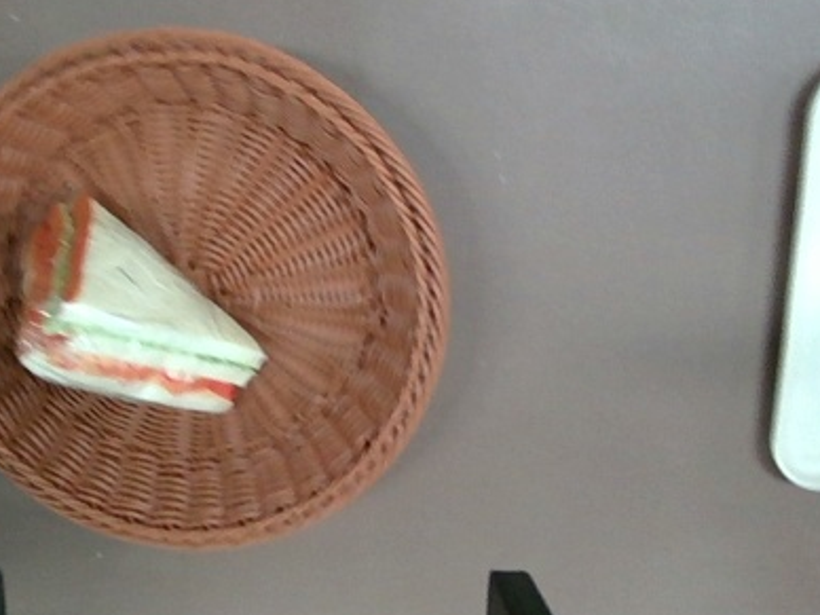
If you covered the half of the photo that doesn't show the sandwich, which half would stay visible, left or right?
left
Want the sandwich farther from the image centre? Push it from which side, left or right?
right
